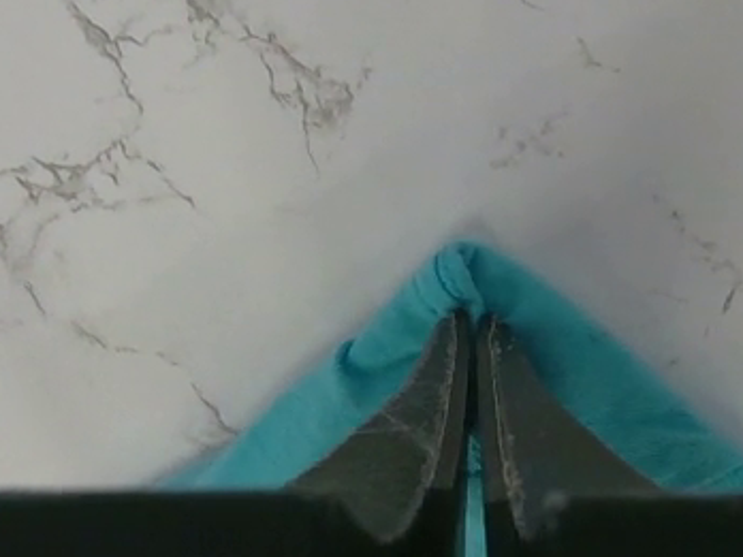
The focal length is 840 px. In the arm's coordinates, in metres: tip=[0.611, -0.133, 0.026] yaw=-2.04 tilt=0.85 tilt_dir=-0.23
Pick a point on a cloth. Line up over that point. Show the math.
Cloth: at (609, 391)
Spot straight below the gripper: (483, 333)
Error right in the image ≈ 0.023 m
Error up in the image ≈ -0.010 m
Image right, in the arm's axes = (cos(yaw), sin(yaw)) = (cos(-2.04), sin(-2.04)) = (-0.452, -0.892)
Image up, in the arm's axes = (-sin(yaw), cos(yaw)) = (0.892, -0.452)
Move = error right × image right + error up × image up = 0.023 × (-0.452, -0.892) + (-0.010) × (0.892, -0.452) = (-0.019, -0.016) m
Goal = tip + move = (0.611, -0.133) + (-0.019, -0.016) = (0.592, -0.149) m
Distance to move = √((-0.019)² + (-0.016)²) = 0.025 m
Lined up already (within 0.02 m)? 0.025 ≥ 0.02, so no
